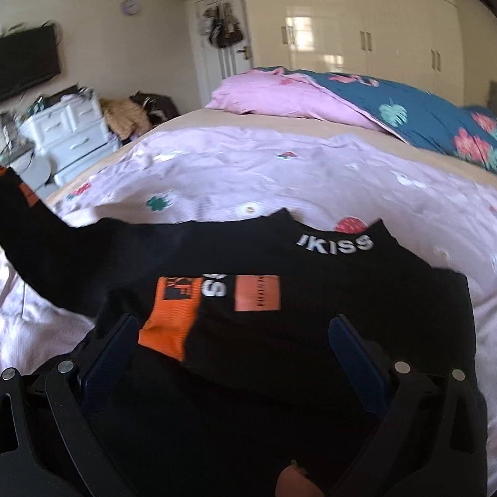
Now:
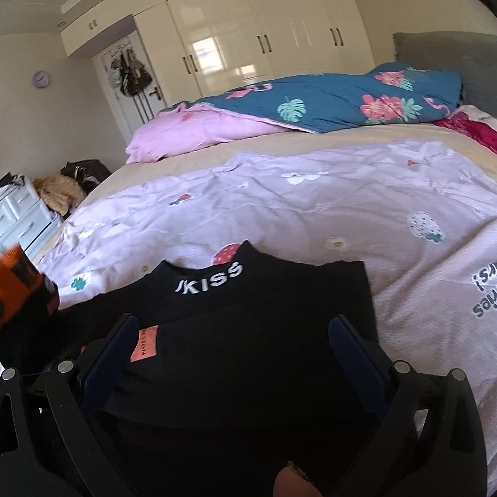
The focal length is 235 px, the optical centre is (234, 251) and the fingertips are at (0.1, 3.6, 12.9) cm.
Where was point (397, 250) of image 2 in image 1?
[484, 278]
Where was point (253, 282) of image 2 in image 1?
[378, 261]
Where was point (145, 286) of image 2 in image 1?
[259, 229]
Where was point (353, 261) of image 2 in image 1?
[459, 273]
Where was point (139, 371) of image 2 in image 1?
[242, 323]
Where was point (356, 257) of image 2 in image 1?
[460, 271]
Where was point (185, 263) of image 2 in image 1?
[302, 219]
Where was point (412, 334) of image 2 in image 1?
[488, 351]
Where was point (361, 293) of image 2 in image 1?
[466, 303]
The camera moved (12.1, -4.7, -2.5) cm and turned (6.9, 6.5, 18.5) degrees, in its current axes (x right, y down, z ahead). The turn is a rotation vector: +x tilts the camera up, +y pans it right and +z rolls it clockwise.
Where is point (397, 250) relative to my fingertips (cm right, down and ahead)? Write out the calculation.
In image 1: (484, 278)
Lens distortion: too large to triangulate
Depth ≈ 25.0 cm
Right of the camera ≈ 21.1 cm
Down from the camera ≈ -0.2 cm
From the fingertips = (right, down, depth) - fingertips = (21.1, -0.2, 25.0) - (0.1, 3.6, 12.9) = (21.0, -3.8, 12.1) cm
Is that point where the fingertips would close? no
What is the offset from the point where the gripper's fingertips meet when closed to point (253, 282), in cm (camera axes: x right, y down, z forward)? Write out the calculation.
In image 1: (378, 261)
Lens distortion: too large to triangulate
Depth ≈ 27.3 cm
Right of the camera = (x - centre x) · depth / focal length = (253 - 234) · 27.3 / 235 = 2.2 cm
Down from the camera = (y - centre y) · depth / focal length = (282 - 251) · 27.3 / 235 = 3.6 cm
From the fingertips = (right, down, depth) - fingertips = (2.2, 3.6, 27.3) - (0.1, 3.6, 12.9) = (2.1, 0.0, 14.4) cm
Is that point where the fingertips would close? no
